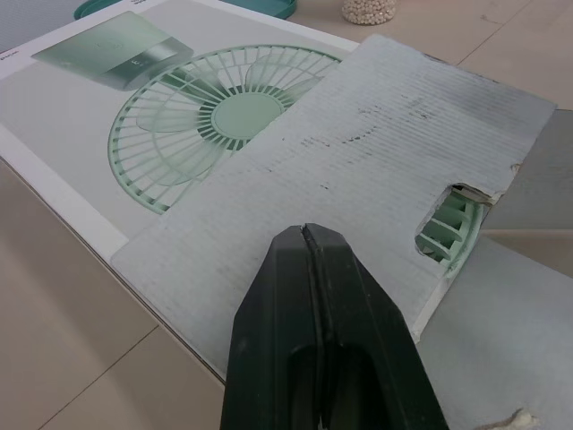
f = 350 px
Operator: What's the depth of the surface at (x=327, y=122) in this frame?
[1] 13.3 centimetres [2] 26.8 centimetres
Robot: 1
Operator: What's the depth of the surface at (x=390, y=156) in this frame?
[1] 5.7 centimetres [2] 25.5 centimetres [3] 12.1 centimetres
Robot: 3
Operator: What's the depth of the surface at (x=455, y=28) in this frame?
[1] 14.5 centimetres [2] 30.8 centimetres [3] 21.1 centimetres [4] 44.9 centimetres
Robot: 2
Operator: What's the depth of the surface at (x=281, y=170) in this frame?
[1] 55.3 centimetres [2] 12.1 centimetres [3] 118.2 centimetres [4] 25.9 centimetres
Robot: 2
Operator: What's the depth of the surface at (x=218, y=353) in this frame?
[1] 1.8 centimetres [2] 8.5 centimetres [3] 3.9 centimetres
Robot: 2
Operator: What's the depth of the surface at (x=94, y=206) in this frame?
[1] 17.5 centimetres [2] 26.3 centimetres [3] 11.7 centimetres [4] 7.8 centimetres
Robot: 3
